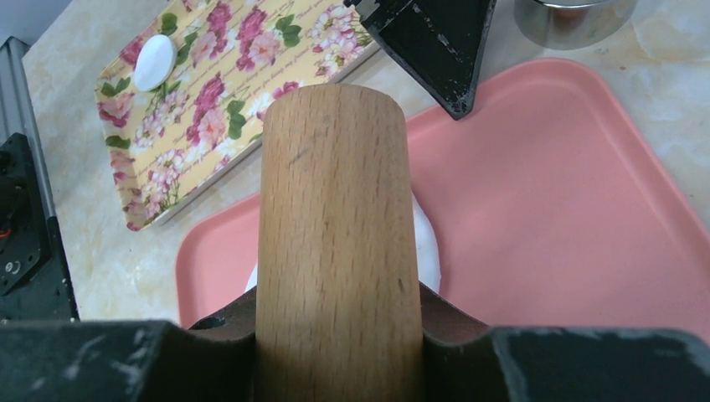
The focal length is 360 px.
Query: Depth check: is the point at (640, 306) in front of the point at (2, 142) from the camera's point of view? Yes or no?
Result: yes
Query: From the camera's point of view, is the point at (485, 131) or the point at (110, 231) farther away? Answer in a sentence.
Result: In this photo, of the point at (110, 231) and the point at (485, 131), the more distant one is the point at (110, 231).
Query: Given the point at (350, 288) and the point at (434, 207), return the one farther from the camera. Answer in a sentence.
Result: Comparing how far the point at (350, 288) and the point at (434, 207) are from the camera, the farther is the point at (434, 207).
